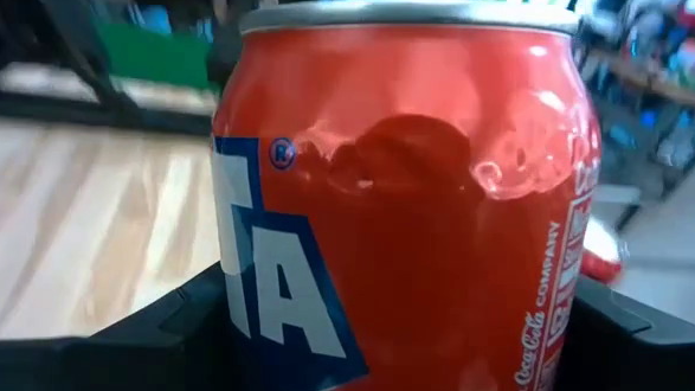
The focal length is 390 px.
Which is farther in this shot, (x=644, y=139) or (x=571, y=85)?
(x=644, y=139)

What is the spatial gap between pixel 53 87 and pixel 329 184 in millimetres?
739

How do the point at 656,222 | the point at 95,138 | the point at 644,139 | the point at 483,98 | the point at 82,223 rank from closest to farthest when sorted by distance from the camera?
the point at 483,98
the point at 82,223
the point at 95,138
the point at 656,222
the point at 644,139

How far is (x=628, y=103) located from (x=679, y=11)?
70.7 cm

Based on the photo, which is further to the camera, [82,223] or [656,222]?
[656,222]

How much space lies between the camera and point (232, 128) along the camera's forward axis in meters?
0.063

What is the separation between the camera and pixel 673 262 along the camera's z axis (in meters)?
2.262

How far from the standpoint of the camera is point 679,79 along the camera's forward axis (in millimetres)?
2811

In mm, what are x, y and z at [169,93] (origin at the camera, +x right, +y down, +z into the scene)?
(-327, -189, 708)

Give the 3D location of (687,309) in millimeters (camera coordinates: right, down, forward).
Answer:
(1727, 580, 1909)

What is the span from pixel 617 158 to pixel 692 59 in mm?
826

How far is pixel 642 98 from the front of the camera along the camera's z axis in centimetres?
305.3

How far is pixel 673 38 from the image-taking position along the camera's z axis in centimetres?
282.6

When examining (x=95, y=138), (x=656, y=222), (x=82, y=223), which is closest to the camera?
(x=82, y=223)

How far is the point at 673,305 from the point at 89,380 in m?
2.573

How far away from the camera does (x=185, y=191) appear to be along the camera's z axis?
0.491m

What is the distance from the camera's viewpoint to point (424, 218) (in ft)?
0.179

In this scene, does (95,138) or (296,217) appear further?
(95,138)

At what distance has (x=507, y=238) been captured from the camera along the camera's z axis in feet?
0.185

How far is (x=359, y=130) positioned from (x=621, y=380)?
5.8 cm

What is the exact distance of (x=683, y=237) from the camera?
8.381ft

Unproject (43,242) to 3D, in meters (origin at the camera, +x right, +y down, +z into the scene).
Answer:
(-0.299, 0.046, 0.377)

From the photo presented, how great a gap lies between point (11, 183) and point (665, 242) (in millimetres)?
3193
